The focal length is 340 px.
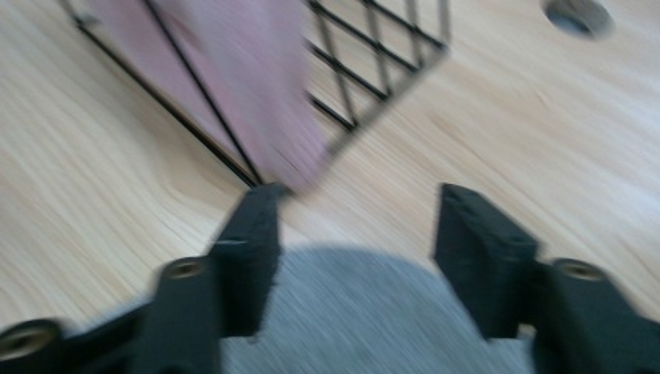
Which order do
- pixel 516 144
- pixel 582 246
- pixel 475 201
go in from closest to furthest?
pixel 475 201
pixel 582 246
pixel 516 144

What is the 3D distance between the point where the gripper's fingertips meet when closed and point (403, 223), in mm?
68

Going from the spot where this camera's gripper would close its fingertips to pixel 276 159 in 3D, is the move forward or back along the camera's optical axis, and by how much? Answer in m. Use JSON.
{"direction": "forward", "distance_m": 0.043}

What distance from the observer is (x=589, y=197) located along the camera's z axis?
0.602ft

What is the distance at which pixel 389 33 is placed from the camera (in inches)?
9.18

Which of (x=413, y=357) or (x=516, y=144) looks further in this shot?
(x=516, y=144)

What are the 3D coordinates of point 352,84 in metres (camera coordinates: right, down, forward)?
(0.015, -0.064, 0.212)

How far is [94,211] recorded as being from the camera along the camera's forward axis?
0.17 meters

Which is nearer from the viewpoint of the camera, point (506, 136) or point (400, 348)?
point (400, 348)

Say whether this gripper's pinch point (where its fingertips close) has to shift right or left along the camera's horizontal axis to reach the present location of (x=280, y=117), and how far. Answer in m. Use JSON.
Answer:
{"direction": "left", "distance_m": 0.028}

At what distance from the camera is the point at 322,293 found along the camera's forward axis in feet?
0.49

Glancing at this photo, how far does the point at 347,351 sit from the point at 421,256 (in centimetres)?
5.6

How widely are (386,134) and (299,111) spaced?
0.07 metres

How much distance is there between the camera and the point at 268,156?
0.507 ft

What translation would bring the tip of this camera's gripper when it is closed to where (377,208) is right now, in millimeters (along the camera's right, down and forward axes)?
(16, 5, 63)

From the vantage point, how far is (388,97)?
20.8 cm

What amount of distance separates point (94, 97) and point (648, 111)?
0.34 meters

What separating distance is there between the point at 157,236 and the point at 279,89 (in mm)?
97

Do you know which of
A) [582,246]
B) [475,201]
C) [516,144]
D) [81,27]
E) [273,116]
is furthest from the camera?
[81,27]

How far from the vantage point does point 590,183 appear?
18.7cm

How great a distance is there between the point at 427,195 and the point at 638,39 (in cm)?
21.1

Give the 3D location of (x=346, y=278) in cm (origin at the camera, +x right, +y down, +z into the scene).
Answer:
(0.8, 4.2, 15.4)

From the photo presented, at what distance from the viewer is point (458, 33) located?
0.773ft

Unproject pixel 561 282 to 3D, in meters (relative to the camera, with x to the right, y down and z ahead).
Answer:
(0.042, 0.018, 0.061)

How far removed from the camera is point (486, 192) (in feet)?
0.60

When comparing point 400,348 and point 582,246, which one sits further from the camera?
point 582,246

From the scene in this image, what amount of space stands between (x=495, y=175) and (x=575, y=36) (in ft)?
0.46
